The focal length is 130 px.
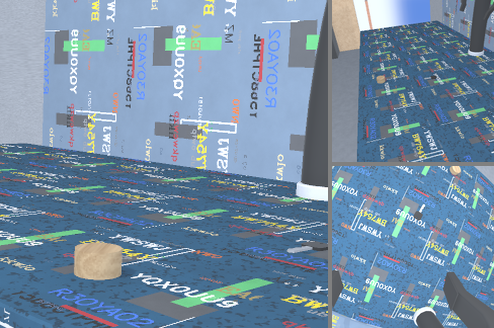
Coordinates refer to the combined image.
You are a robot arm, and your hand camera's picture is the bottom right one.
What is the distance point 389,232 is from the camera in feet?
1.279

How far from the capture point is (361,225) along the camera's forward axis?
14.32 inches

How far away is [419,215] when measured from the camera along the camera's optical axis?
1.337 ft

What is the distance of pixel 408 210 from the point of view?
399 millimetres

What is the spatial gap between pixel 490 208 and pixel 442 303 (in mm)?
473

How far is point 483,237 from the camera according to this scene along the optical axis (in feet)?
1.647

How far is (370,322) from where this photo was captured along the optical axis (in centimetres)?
40.1

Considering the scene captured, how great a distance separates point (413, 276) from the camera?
42.8 centimetres

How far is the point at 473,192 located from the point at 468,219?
0.409 ft

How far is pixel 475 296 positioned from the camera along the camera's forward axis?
20.78 inches

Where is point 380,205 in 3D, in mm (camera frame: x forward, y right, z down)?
(374, -99, -129)

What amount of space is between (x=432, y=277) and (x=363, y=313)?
0.924ft

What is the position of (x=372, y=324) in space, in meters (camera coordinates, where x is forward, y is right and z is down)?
(0.405, -0.148, 0.296)

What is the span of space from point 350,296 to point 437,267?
1.054 feet
